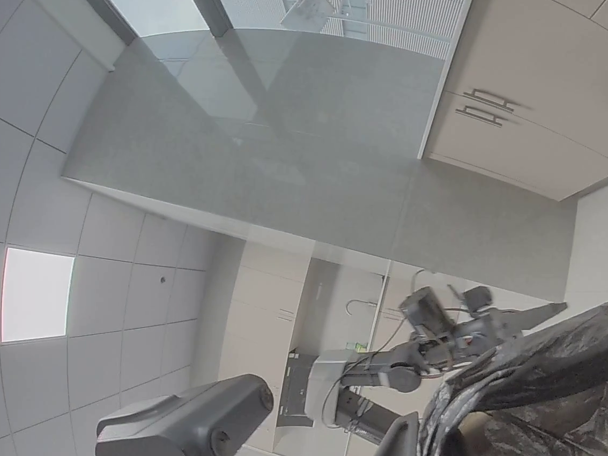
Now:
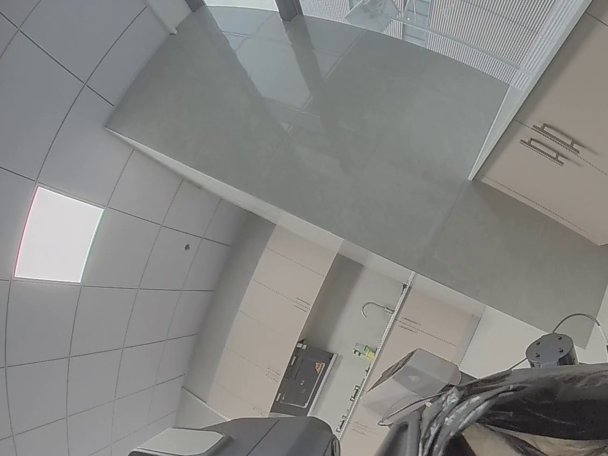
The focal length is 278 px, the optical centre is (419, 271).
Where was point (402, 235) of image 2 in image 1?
[362, 224]
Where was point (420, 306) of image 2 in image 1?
[401, 293]
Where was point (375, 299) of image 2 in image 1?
[356, 296]
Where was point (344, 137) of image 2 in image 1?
[290, 139]
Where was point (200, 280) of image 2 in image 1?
[182, 310]
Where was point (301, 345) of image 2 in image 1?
[293, 354]
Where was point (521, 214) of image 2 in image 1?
[476, 183]
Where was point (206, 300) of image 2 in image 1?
[192, 329]
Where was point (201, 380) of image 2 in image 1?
hidden
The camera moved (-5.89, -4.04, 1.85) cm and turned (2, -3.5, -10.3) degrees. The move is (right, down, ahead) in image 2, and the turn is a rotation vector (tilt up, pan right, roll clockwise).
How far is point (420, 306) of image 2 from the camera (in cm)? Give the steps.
In image 1: (401, 293)
Lens distortion: small
With the camera's turn undone = (401, 293) rotated by (-2, 3.5, 10.3) degrees = (413, 301)
Shift in x = 413 - 420 = -7 px, too small to triangulate
Depth ≈ 256.0 cm
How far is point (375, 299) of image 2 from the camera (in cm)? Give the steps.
In image 1: (356, 296)
Lens distortion: small
With the camera's turn undone = (356, 296) rotated by (-2, 3.5, 10.3) degrees = (369, 295)
Shift in x = 369 - 375 = -6 px, too small to triangulate
Depth ≈ 289.4 cm
